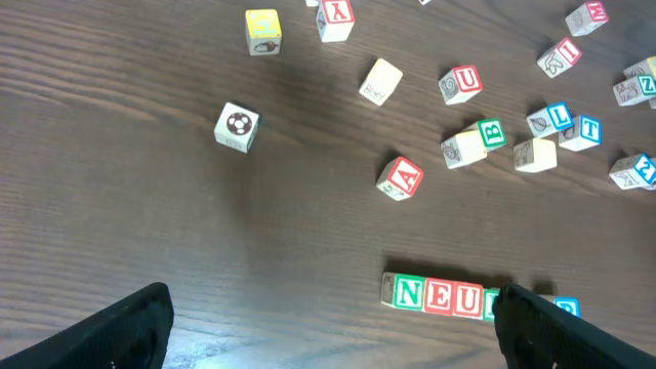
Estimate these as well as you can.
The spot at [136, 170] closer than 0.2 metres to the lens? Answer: no
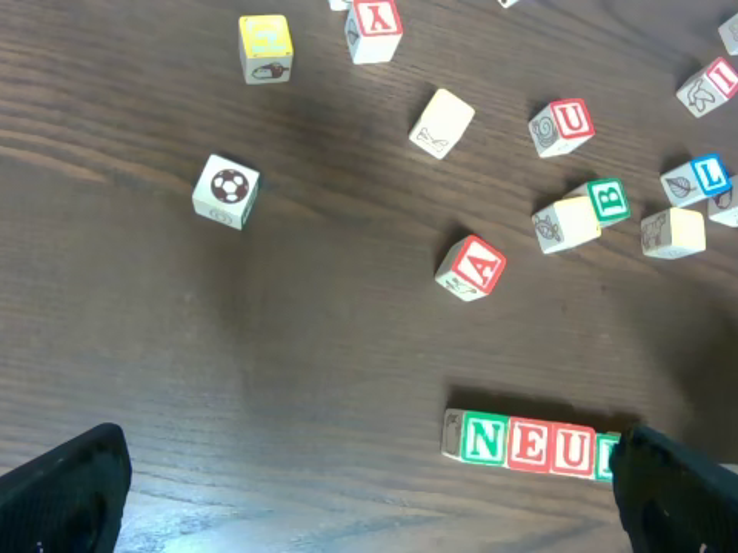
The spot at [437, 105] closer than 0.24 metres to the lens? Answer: no
